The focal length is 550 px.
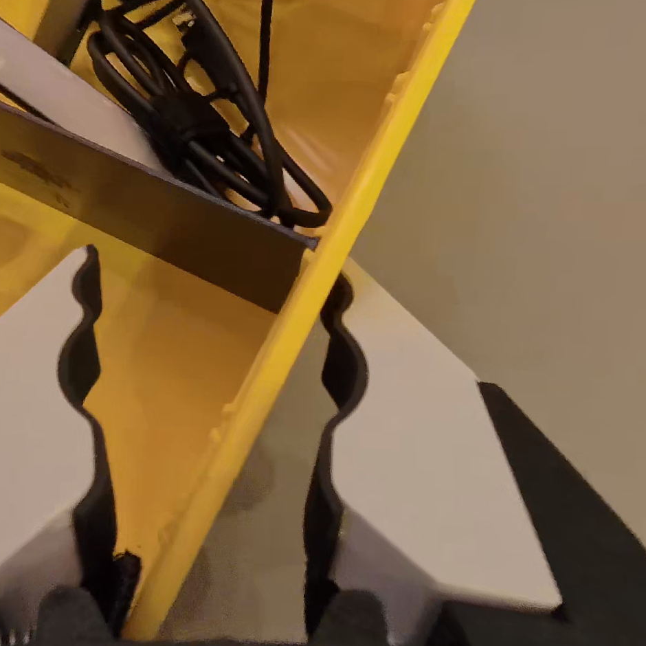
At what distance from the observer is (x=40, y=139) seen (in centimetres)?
14.3

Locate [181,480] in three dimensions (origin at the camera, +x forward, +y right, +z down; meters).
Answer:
(0.183, -0.050, 0.053)

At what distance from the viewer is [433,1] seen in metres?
0.213

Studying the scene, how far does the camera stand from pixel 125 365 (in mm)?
191

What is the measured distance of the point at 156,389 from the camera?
0.190m

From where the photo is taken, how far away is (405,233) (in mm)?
218

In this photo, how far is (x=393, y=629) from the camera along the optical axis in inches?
2.84

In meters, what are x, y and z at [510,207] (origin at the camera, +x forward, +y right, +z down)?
(0.224, 0.065, -0.044)

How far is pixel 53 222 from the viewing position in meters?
0.200

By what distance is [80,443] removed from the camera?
0.073 meters

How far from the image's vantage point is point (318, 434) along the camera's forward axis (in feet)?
0.639
